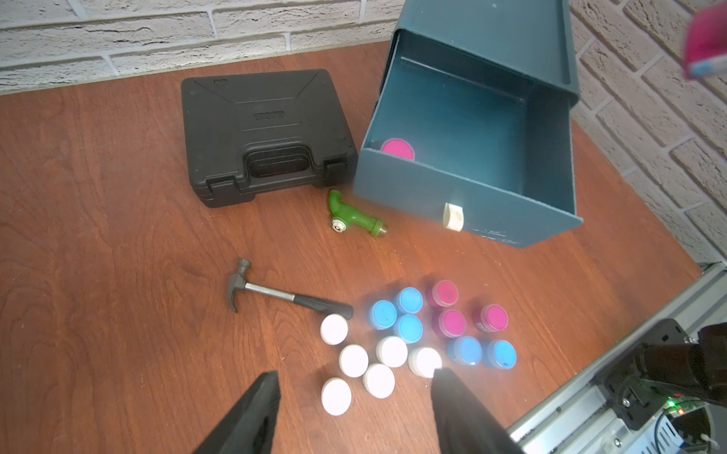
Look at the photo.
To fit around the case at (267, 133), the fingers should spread 22.8 centimeters.
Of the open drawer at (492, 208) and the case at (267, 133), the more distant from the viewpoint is the case.
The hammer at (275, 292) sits 34.4 centimeters from the camera.
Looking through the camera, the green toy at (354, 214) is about 39.0 centimeters away.
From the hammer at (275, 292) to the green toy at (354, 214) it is 15.4 centimeters.
